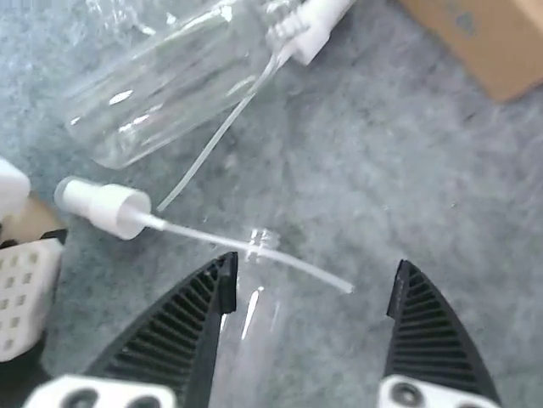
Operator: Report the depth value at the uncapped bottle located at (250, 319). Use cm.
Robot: Roughly 19.3 centimetres.
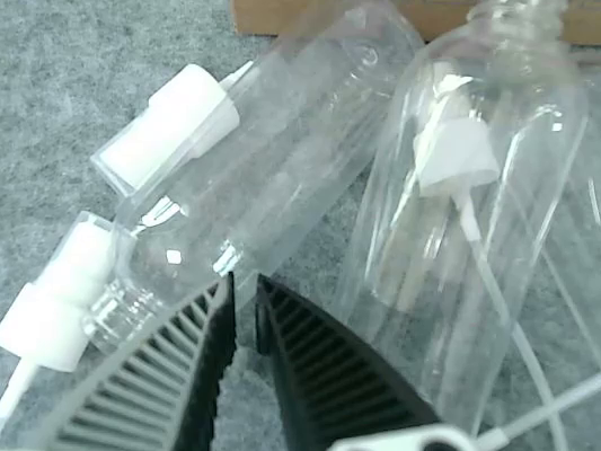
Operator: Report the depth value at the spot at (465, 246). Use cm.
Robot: Roughly 15.9 centimetres.
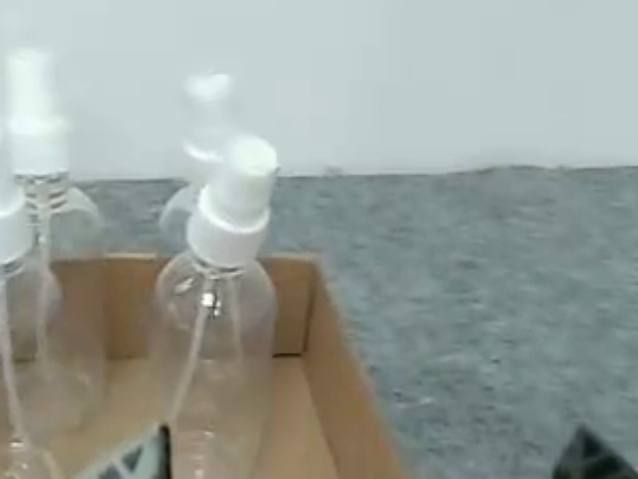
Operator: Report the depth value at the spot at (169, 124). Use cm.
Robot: Roughly 53.5 centimetres.
